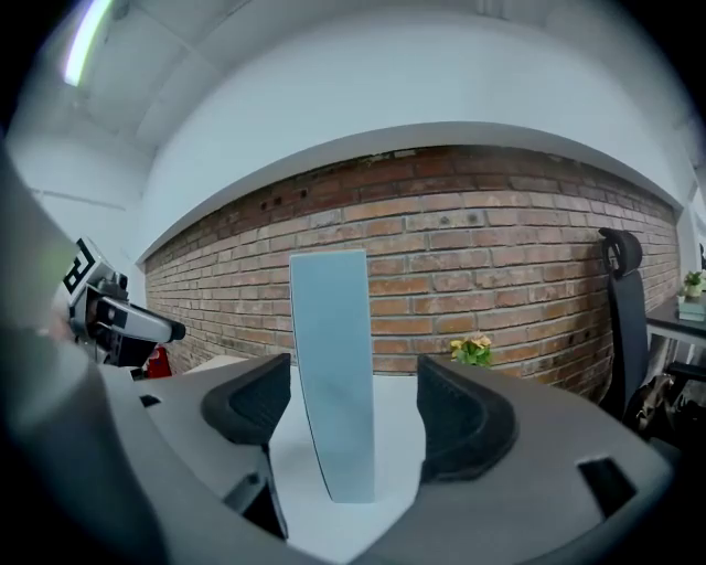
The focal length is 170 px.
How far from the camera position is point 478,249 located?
1.329 feet

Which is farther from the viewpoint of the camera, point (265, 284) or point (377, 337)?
point (265, 284)

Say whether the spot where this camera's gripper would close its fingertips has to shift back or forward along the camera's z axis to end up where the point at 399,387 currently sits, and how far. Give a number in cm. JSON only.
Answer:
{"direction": "forward", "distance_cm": 29.5}

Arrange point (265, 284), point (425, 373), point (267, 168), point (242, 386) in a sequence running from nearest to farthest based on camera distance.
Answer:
point (242, 386)
point (425, 373)
point (267, 168)
point (265, 284)

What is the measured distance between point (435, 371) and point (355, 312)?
0.068 metres

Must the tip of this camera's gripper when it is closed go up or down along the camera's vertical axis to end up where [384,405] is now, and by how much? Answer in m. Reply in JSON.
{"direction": "down", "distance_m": 0.255}

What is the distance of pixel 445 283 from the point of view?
0.431m

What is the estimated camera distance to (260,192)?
617 mm

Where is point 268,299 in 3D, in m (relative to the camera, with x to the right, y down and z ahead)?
(-0.323, 0.084, 0.593)

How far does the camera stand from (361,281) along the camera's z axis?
0.121 m

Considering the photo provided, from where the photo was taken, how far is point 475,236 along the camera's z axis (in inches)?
16.01

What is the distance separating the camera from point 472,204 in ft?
1.334

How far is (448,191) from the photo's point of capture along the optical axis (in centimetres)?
42.6

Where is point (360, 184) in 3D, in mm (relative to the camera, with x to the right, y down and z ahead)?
(21, -301, 500)

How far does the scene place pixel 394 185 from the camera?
1.544ft

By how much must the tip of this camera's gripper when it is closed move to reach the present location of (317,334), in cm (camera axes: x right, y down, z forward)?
(-2.1, -0.9, 1.5)

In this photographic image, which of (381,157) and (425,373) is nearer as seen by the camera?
(425,373)

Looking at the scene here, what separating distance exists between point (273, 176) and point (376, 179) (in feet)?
1.180

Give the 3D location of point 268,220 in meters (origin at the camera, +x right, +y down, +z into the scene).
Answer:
(-0.336, -0.228, 0.601)

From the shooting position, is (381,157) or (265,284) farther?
(265,284)

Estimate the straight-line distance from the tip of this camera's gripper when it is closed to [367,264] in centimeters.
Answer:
39.8

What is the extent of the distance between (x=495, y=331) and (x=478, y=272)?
0.606 feet

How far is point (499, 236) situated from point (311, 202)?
1.997 feet

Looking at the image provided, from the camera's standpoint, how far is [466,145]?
399 mm

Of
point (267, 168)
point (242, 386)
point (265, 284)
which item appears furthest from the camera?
point (265, 284)

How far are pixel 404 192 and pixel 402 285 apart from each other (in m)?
0.280

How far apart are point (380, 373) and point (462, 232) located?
1.605 feet
